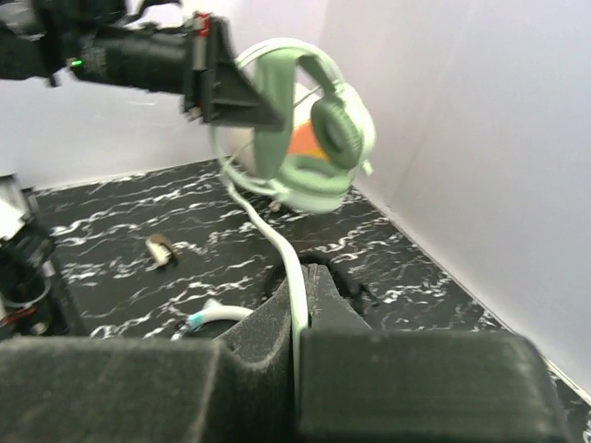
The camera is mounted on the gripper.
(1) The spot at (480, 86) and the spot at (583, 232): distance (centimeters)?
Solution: The direct distance between the spot at (480, 86) and the spot at (583, 232) works out to 34 cm.
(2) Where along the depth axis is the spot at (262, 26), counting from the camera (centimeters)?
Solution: The estimated depth of the spot at (262, 26) from the camera is 96 cm.
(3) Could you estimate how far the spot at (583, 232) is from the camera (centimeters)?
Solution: Along the camera's viewing axis, the spot at (583, 232) is 69 cm out.
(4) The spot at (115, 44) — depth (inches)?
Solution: Seen from the camera, the spot at (115, 44) lies at a depth of 15 in.
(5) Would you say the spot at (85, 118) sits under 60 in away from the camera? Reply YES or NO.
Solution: YES
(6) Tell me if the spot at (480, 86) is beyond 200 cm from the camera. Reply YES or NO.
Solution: NO
